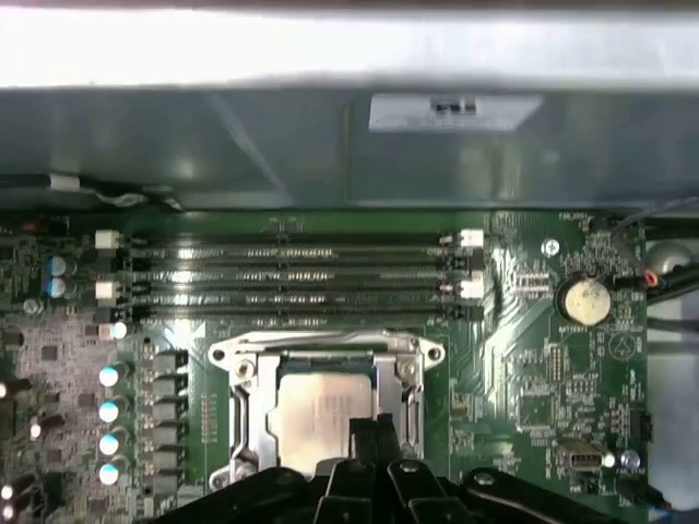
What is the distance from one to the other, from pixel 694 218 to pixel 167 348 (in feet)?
0.834

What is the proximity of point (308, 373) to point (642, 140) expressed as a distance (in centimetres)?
14.0

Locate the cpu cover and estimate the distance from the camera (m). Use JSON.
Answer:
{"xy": [329, 349], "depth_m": 0.186}

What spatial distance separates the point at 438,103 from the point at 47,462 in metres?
0.217

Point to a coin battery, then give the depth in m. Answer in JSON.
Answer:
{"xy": [584, 300], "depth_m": 0.186}

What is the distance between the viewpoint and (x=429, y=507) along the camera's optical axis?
0.309 ft

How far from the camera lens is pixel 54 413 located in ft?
0.615

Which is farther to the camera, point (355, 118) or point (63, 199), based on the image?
point (63, 199)

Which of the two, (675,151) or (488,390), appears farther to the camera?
(488,390)

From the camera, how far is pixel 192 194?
17.2 centimetres

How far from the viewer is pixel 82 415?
0.616ft

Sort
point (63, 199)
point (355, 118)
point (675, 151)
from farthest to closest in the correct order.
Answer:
point (63, 199)
point (675, 151)
point (355, 118)

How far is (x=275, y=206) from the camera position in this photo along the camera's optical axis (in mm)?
188

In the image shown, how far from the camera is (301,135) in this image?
0.309ft

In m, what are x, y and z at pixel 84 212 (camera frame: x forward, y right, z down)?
(0.189, -0.116, -0.024)

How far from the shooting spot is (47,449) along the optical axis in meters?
0.187

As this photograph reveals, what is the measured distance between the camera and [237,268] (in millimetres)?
188

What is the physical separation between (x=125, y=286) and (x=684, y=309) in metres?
0.258

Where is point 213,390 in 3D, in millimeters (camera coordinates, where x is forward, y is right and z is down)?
(188, -58, 54)
